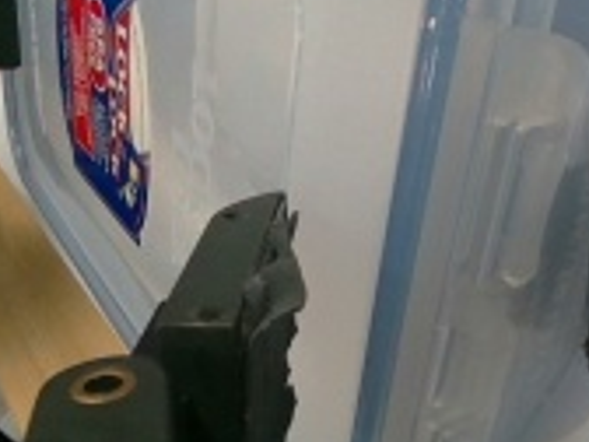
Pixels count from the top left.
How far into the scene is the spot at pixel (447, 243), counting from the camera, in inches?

It's about 3.4 in away.

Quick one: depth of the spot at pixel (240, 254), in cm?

It's roughly 8.7 cm from the lens.

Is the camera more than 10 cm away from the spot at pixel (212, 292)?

no

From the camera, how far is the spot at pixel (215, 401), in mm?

Somewhere near 74 mm.

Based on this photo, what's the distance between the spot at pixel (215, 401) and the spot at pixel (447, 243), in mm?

Around 31 mm.

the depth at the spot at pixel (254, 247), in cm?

8.7 cm, roughly.

